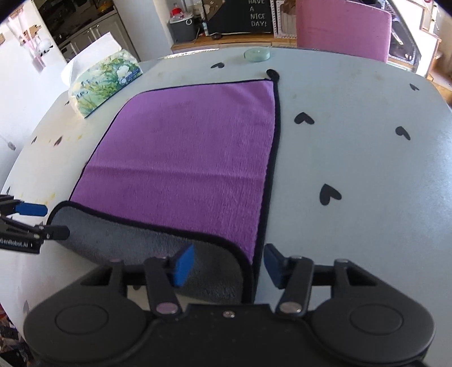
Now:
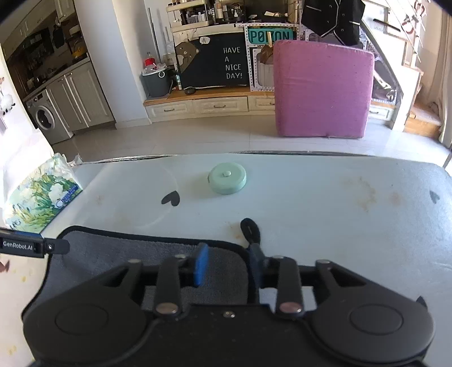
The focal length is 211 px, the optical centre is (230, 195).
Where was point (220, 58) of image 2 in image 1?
[245, 7]
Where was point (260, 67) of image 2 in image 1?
[284, 17]
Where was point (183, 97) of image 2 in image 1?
[210, 42]
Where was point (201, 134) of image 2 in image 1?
hidden
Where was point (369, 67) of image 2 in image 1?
[386, 24]
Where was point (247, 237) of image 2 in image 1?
[271, 76]
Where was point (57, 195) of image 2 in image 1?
[123, 73]
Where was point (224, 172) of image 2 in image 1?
[255, 51]
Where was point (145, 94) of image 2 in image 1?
[172, 39]
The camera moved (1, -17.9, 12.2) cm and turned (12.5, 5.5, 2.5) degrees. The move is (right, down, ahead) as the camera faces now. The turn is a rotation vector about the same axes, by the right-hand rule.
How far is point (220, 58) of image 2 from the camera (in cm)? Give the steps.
Match in image 1: (245, 7)
Lens distortion: too large to triangulate
Depth by eye ≈ 145.4 cm
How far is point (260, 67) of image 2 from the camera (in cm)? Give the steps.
Match in image 1: (284, 17)
Lens distortion: too large to triangulate
Depth by eye ≈ 141.3 cm
